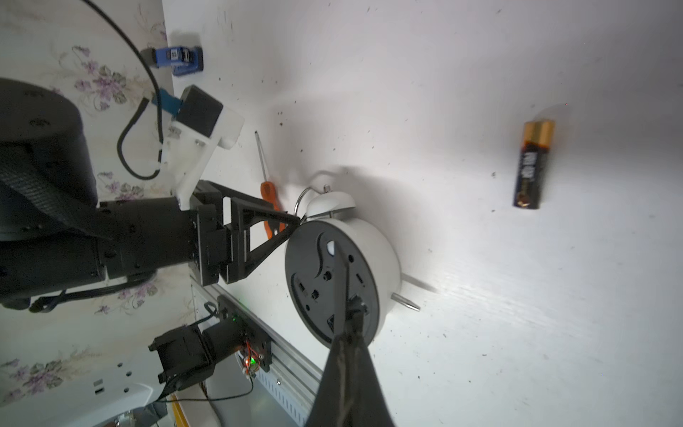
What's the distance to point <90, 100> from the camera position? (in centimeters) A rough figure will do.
50
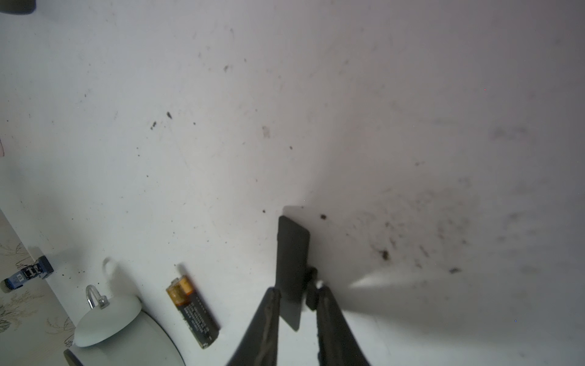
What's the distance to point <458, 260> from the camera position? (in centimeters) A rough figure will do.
7
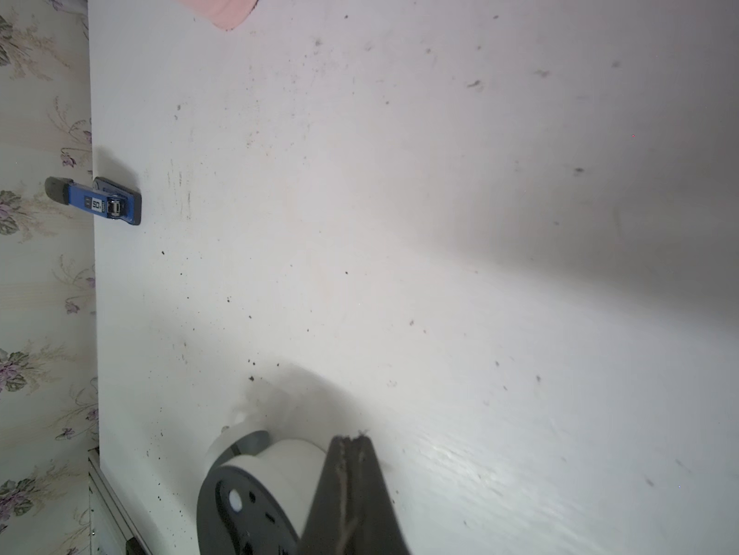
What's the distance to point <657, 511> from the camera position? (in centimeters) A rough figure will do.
12
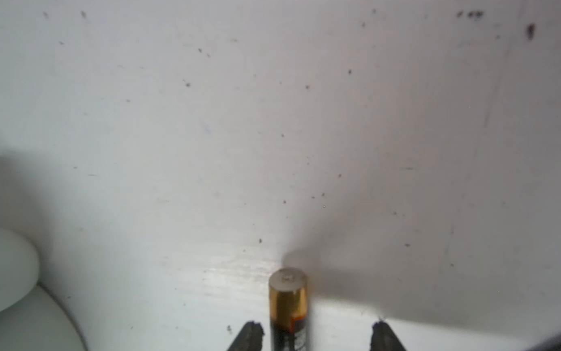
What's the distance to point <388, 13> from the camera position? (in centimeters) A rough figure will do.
8
